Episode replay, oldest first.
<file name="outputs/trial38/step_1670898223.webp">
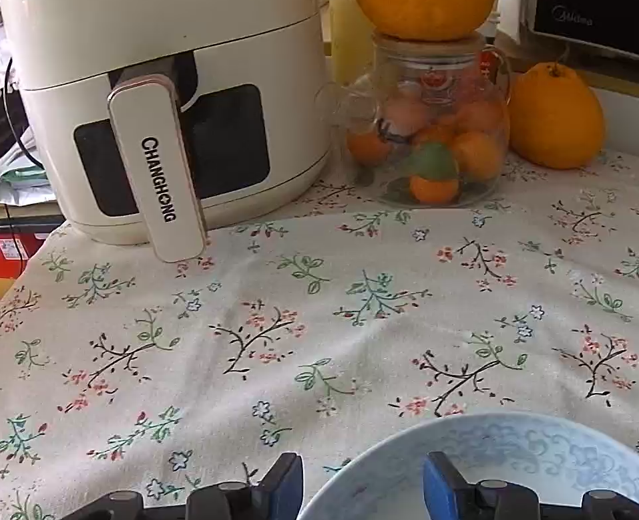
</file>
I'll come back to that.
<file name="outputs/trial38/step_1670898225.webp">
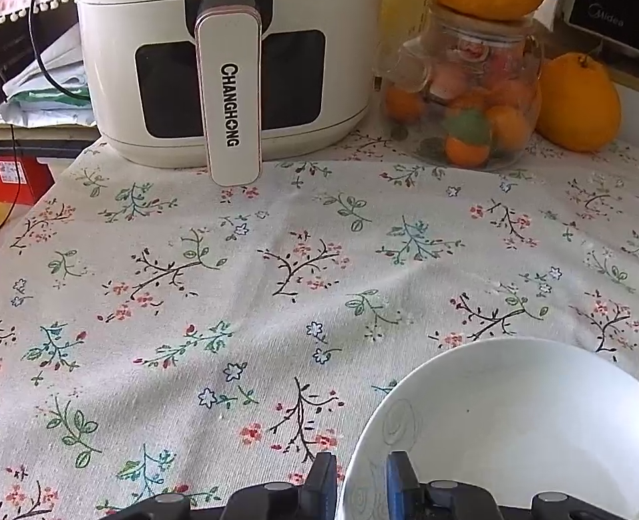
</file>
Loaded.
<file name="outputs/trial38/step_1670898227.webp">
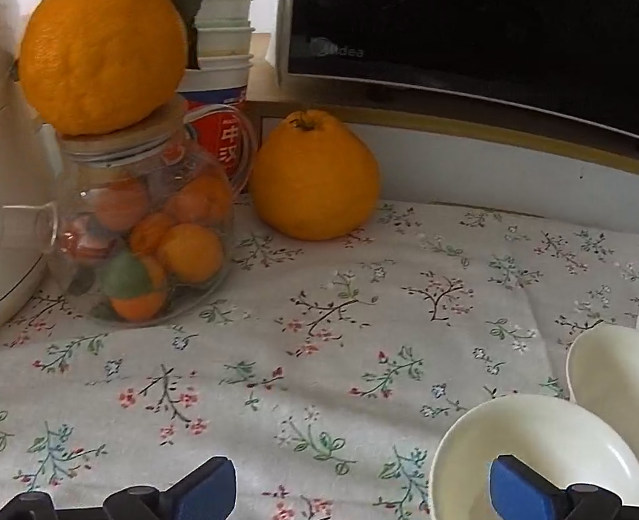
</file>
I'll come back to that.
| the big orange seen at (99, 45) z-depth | 21.3 cm |
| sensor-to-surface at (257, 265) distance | 37.0 cm |
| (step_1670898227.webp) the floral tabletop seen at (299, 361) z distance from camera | 30.6 cm |
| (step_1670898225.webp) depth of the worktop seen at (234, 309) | 28.3 cm |
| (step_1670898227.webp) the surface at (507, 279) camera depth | 38.8 cm |
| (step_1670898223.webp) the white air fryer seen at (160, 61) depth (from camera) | 28.0 cm |
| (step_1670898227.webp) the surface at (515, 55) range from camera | 36.1 cm |
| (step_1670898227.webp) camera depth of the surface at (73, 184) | 28.0 cm |
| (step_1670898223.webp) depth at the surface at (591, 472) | 17.6 cm |
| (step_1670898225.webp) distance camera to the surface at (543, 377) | 20.6 cm |
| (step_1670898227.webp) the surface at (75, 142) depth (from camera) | 25.7 cm |
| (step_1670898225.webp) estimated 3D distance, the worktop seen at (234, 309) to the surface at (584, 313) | 22.4 cm |
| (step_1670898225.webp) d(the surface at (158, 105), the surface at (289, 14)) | 11.1 cm |
